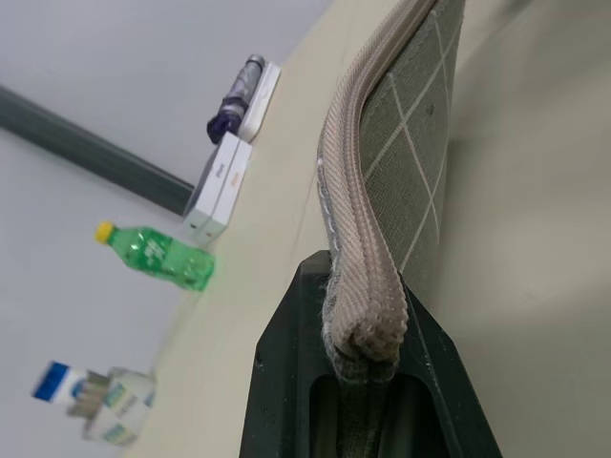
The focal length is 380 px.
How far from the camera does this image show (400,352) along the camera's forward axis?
61 millimetres

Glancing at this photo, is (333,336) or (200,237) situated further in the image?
(200,237)

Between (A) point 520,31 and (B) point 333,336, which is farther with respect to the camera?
(A) point 520,31

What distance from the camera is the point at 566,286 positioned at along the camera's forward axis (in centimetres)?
11.8

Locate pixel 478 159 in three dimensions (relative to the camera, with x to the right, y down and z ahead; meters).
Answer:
(0.083, -0.034, 0.178)

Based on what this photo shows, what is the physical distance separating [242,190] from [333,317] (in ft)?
1.774

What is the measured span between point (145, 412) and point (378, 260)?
523mm

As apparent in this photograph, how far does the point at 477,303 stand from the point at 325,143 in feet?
0.318

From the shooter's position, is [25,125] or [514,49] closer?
[514,49]

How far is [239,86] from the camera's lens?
0.708 metres

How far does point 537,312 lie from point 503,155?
75mm

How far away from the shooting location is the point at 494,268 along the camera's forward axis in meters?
0.142

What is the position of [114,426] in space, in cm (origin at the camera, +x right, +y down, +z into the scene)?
(-23.6, 24.4, 46.6)

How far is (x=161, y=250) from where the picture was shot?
19.33 inches

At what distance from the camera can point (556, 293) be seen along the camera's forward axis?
4.72 inches

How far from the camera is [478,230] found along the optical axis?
0.156m

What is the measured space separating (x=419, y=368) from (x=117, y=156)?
3.135 feet

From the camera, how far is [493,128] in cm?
18.0

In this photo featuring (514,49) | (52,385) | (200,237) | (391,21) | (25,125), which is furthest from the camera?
(25,125)

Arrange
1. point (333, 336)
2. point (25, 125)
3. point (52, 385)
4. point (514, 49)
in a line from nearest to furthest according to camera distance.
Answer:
point (333, 336), point (514, 49), point (52, 385), point (25, 125)

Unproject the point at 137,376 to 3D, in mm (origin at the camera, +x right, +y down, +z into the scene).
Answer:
(-223, 196, 506)

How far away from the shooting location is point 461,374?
0.200 ft

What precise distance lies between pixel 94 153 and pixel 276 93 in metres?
0.460
